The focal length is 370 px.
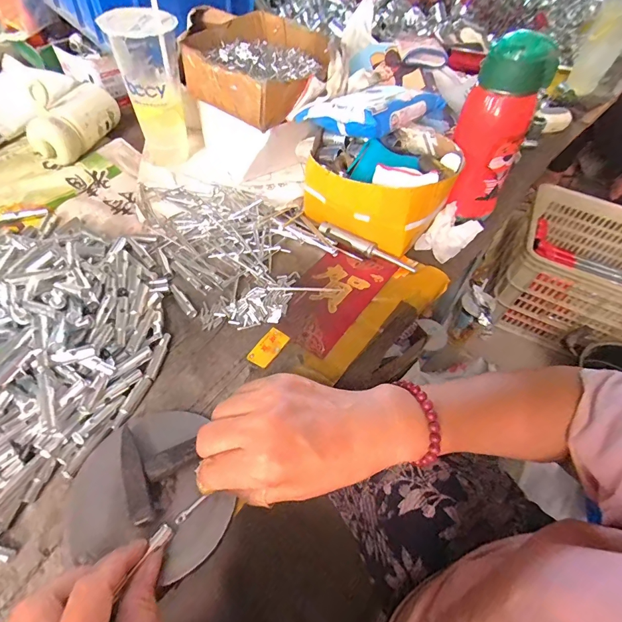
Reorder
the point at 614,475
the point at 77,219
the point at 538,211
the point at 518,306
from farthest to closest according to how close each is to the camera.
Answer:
the point at 538,211 → the point at 518,306 → the point at 77,219 → the point at 614,475

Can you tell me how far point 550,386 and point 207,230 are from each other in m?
0.413

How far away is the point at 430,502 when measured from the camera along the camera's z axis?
41.6cm

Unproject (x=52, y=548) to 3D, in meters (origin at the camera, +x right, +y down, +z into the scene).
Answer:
(-0.191, 0.176, 0.274)

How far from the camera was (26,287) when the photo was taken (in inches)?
13.77

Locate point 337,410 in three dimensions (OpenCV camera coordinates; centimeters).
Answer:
(1.8, 7.0, 26.0)

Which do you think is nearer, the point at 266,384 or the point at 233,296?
the point at 266,384

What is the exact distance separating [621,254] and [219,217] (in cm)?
126.3

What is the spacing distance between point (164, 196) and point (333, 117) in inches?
10.20

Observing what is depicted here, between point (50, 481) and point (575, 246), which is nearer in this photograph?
point (50, 481)

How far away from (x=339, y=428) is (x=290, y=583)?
0.649m

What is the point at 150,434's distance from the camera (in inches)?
12.58

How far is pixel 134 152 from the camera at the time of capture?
0.588m

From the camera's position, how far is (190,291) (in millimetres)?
427

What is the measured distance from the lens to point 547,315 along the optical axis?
3.360ft

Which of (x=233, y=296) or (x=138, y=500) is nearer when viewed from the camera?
(x=138, y=500)

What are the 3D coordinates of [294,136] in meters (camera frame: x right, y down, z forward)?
(-0.025, -0.261, 0.555)

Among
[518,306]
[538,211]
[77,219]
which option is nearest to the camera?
[77,219]

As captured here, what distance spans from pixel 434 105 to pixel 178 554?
1.896ft

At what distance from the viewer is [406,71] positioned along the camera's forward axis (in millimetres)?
573

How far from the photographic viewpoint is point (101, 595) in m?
0.210

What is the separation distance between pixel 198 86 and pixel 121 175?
0.179m

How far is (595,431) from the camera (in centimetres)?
27.6
